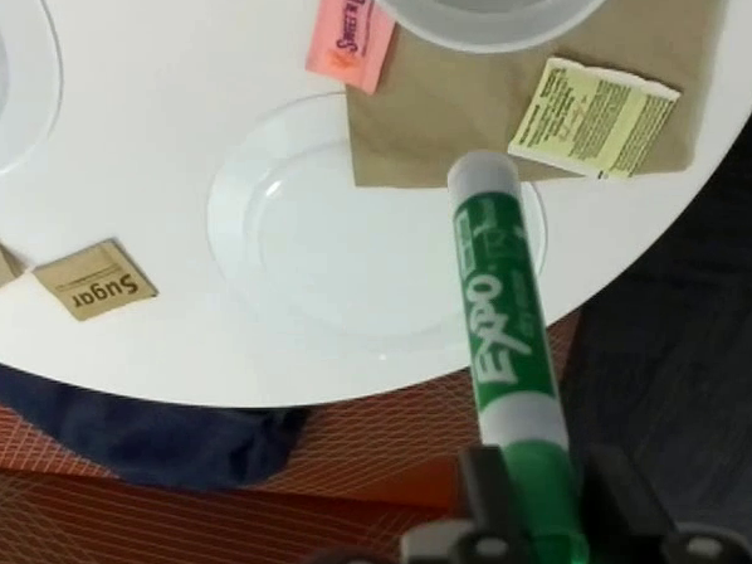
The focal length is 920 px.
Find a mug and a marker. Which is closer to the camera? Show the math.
Mug: at (499, 28), depth ~ 30.3 cm
Marker: at (502, 304), depth ~ 20.0 cm
Comparison: 20.0 < 30.3
Closer: marker
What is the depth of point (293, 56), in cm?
42.8
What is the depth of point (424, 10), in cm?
30.0
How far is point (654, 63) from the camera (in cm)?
41.8
